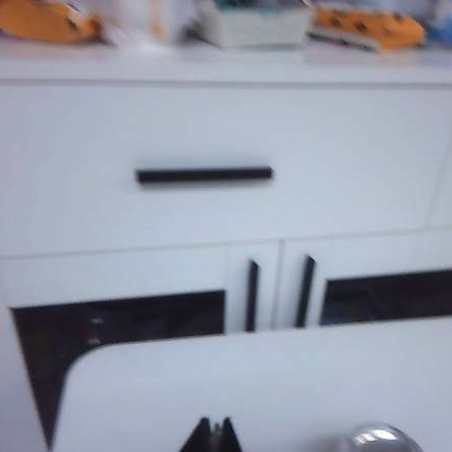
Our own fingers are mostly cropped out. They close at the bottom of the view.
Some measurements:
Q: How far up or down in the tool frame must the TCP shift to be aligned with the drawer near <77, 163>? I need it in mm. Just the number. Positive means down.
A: 79
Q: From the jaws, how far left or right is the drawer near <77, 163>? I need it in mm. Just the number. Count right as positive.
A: -183
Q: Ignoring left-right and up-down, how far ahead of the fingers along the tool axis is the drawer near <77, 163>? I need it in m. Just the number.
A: 0.397
